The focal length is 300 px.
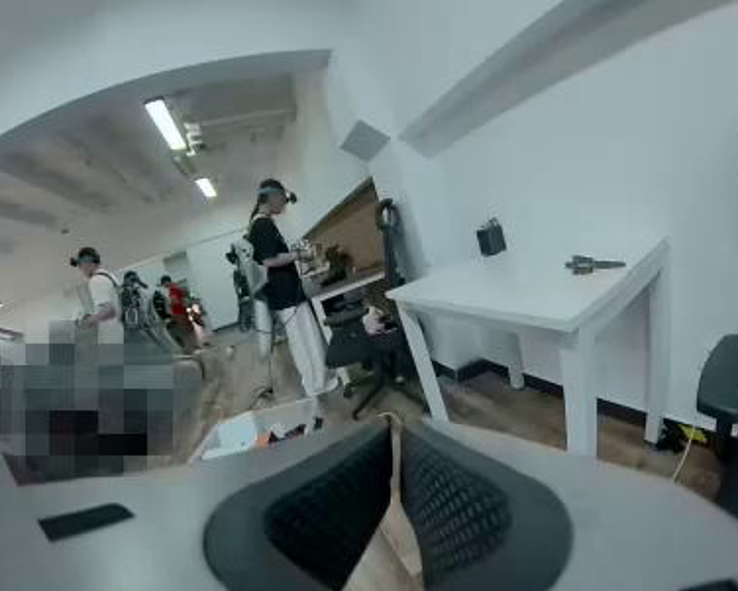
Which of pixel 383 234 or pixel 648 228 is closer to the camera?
pixel 648 228

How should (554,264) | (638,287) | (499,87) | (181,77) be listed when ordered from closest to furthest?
(638,287), (554,264), (499,87), (181,77)

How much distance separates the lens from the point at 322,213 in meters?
4.09

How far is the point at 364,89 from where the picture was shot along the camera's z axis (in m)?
1.63

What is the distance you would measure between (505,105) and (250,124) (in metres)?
4.51

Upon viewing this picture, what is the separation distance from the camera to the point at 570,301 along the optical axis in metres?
0.61

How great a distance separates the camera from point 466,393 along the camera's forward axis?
73.01 inches

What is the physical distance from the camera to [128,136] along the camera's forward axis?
139.55 inches

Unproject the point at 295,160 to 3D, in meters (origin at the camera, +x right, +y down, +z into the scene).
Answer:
(-1.263, -2.250, 4.630)

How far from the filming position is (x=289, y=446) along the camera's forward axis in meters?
0.09

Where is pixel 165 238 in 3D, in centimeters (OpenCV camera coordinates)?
(-421.2, -110.6, 547.9)

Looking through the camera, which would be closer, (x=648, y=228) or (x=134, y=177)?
(x=648, y=228)

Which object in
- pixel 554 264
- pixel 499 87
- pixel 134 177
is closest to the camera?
pixel 554 264

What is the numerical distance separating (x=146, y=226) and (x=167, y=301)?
100.88 inches

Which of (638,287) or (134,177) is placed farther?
(134,177)

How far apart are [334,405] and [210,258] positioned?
15.931 ft

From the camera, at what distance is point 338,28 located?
62.65 inches

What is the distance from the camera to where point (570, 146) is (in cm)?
93.1

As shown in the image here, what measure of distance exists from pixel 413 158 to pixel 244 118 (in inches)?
145.22

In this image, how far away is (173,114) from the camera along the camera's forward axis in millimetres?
3148

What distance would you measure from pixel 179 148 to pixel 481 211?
4.64 metres

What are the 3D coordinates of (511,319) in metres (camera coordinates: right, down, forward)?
(0.354, 0.063, 0.693)

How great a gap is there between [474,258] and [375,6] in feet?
5.56
